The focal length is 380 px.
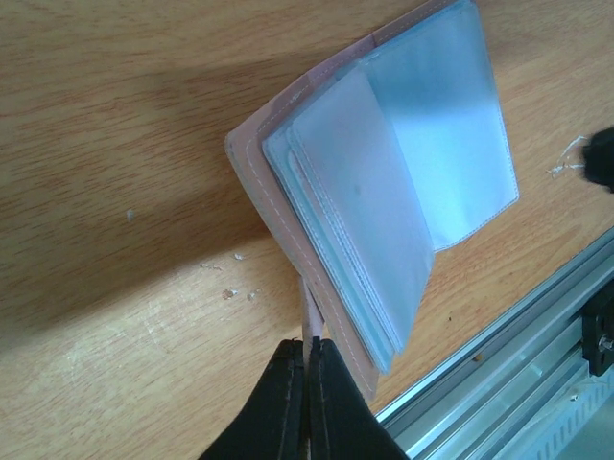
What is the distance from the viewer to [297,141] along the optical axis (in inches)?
4.02

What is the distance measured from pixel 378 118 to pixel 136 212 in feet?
0.300

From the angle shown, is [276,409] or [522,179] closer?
[276,409]

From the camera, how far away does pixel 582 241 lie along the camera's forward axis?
0.277 meters

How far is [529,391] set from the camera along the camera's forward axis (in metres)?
0.271

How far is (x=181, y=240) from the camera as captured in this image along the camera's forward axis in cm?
12.8

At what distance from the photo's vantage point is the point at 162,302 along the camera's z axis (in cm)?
12.9

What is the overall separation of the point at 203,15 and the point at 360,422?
0.122 meters

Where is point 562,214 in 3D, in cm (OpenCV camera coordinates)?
(17.6, -0.9, 25.3)

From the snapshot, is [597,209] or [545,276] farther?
[597,209]

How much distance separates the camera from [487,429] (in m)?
0.251

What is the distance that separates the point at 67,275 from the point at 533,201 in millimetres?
248

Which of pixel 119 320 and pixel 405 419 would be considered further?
pixel 405 419

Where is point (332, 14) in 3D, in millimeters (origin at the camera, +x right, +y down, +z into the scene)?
(11, -80, 141)

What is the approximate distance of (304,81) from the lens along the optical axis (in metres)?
0.135

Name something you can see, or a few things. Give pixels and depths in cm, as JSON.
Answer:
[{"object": "holder", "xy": [384, 182], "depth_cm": 14.0}]

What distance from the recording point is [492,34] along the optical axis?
0.186 metres

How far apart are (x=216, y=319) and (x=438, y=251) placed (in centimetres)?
10.9
